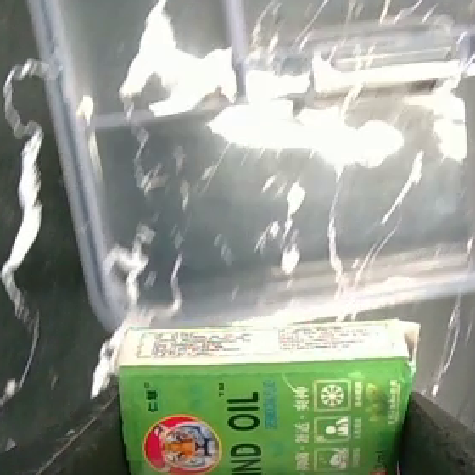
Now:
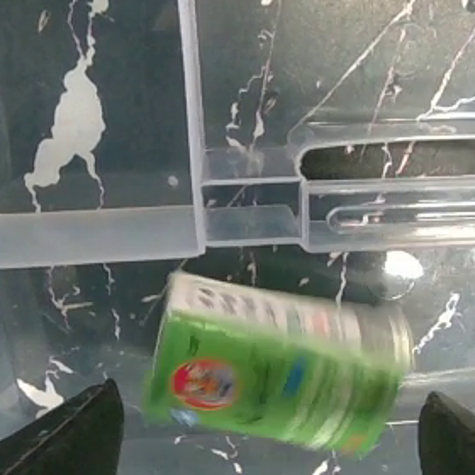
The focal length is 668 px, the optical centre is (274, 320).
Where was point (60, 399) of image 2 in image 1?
[144, 264]
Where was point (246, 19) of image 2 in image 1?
out of view
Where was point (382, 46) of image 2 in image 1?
out of view
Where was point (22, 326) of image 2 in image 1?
[118, 203]
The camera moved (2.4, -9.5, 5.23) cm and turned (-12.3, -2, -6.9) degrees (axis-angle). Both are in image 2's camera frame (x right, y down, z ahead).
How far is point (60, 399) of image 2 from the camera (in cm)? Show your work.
In image 1: (144, 264)
Lens distortion: small
With the camera's turn undone = (144, 264) rotated by (12.3, 2, 6.9) degrees = (180, 101)
Disparity in y = 101 - 399 = -298 px
Pixels from centre = 101 - 320 = -219 px
Depth = (focal length * move down - pixels from centre * move ahead) / disparity = (668 * (-9.5) - (-219) * 5.23) / (-298) = (-6346 - (-1145.37)) / (-298) = -5200.63 / (-298) = 17.5 cm
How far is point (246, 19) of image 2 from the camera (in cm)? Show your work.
In image 1: out of view, so can't triangulate
Estimated depth ≈ 13.4 cm
